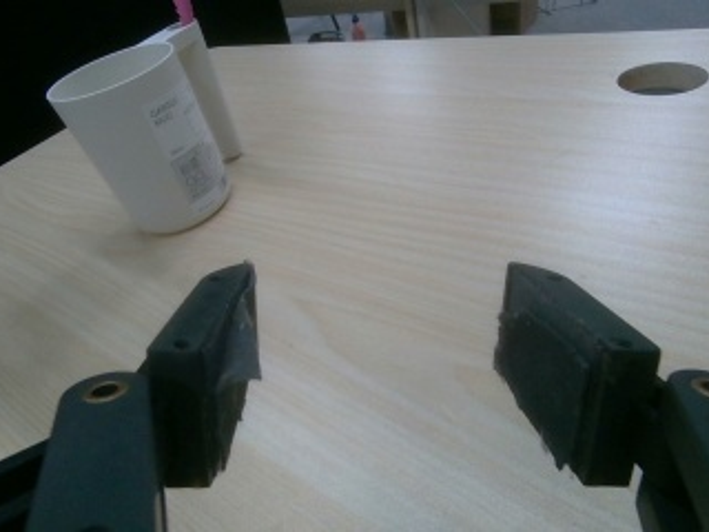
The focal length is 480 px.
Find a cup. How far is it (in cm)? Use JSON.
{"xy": [122, 100], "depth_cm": 25.0}
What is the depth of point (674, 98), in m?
0.29
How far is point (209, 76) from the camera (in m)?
0.33
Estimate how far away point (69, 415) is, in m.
0.06
